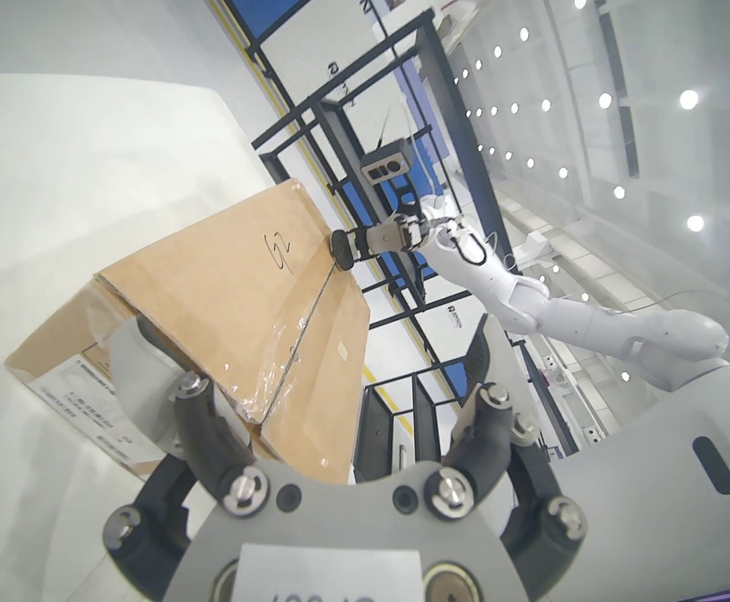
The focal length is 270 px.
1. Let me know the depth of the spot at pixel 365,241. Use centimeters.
39.9 cm.
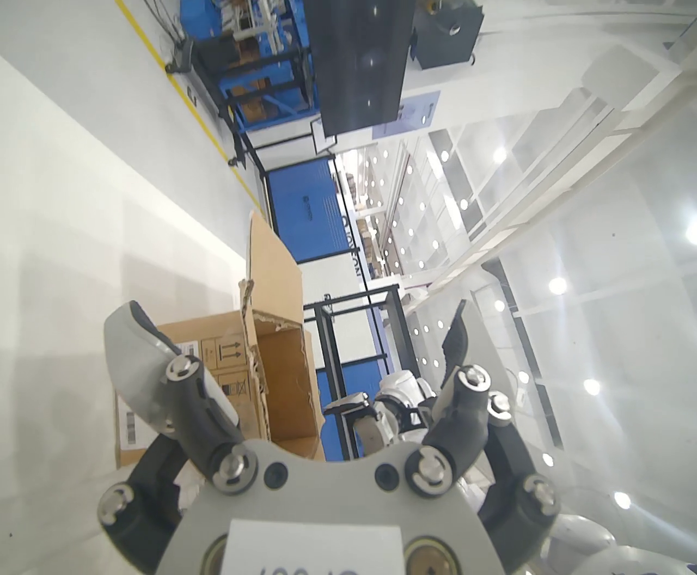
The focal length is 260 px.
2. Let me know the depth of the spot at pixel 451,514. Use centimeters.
5.0 cm.
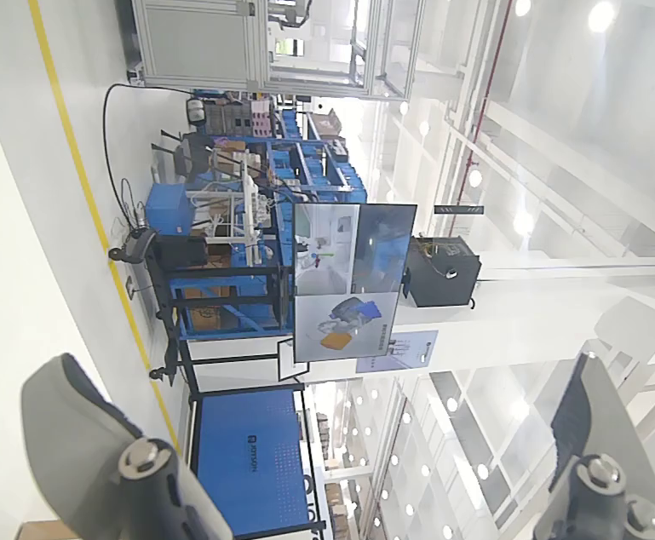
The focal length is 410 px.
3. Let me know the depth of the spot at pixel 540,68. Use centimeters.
447.7 cm.
